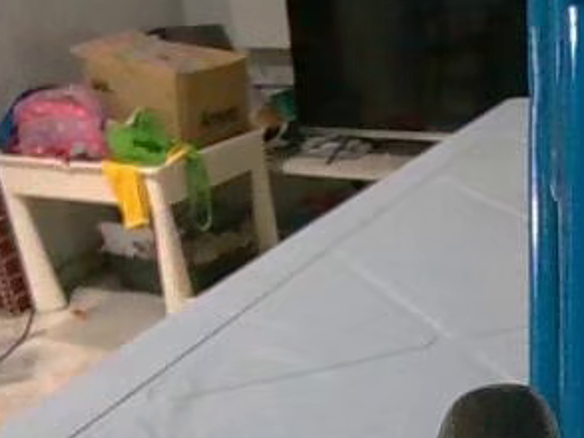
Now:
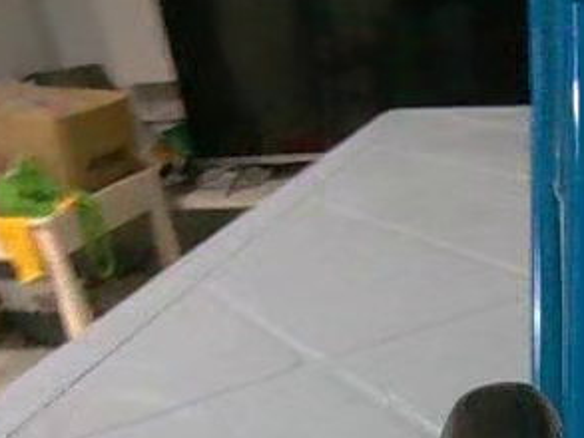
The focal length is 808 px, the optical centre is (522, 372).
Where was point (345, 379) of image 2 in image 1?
[479, 363]
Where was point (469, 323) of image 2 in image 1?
out of view
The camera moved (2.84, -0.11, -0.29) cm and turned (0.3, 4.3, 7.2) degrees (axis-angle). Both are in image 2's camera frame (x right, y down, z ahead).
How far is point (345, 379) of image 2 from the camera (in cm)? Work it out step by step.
Match in image 1: (479, 363)
Lens distortion: small
Without the rotation = (479, 363) rotated by (-0.3, -4.3, -7.2) degrees = (417, 376)
Parallax in x = 417 - 345 = 72 px
Pixels from centre = 417 - 522 = -105 px
Depth = (focal length · move right - pixels from centre · move ahead) / parallax = (808 · 2.84 - (-105) · (-0.29)) / 72 = (2294.72 - 30.45) / 72 = 2264.27 / 72 = 31.4 cm
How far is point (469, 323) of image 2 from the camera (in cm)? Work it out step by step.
Match in image 1: out of view, so can't triangulate
Depth by eye ≈ 34.7 cm
